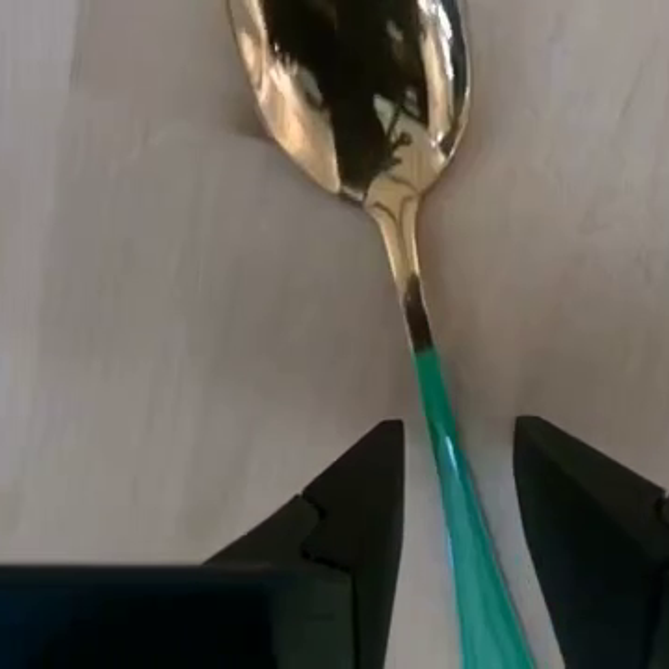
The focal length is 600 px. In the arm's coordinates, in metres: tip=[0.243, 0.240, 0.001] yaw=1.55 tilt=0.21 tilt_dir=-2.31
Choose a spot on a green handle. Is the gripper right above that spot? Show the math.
Green handle: pixel (433, 402)
Where the gripper would land: (456, 437)
Gap right in the image: about -0.005 m
Gap up in the image: about 0.007 m
Image right, in the arm's axes = (cos(yaw), sin(yaw)) = (cos(1.55), sin(1.55)) = (0.021, 1.000)
Image up, in the arm's axes = (-sin(yaw), cos(yaw)) = (-1.000, 0.021)
Move = gap right * image right + gap up * image up = -0.005 * (0.021, 1.000) + 0.007 * (-1.000, 0.021) = (-0.007, -0.005) m
New position = tip + move = (0.243, 0.240) + (-0.007, -0.005) = (0.236, 0.235) m
Distance to move = sqrt((-0.007)^2 + (-0.005)^2) = 0.009 m
Lined up (within 0.02 m)? 0.009 < 0.02, so yes
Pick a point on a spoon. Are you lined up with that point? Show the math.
Spoon: pixel (357, 93)
Where the gripper would land: (456, 437)
Gap right in the image: about -0.017 m
Gap up in the image: about 0.060 m
Image right, in the arm's axes = (cos(yaw), sin(yaw)) = (cos(1.55), sin(1.55)) = (0.021, 1.000)
Image up, in the arm's axes = (-sin(yaw), cos(yaw)) = (-1.000, 0.021)
Move = gap right * image right + gap up * image up = -0.017 * (0.021, 1.000) + 0.060 * (-1.000, 0.021) = (-0.060, -0.016) m
New position = tip + move = (0.243, 0.240) + (-0.060, -0.016) = (0.183, 0.224) m
Distance to move = sqrt((-0.060)^2 + (-0.016)^2) = 0.062 m
Lined up (within 0.02 m)? 0.062 >= 0.02, so no
